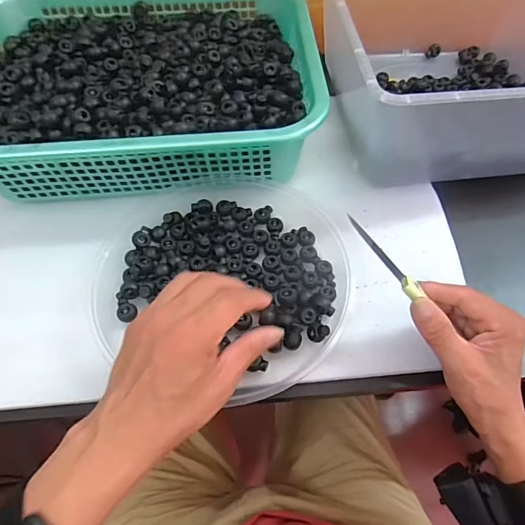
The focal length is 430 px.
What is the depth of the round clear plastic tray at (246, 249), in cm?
41.9
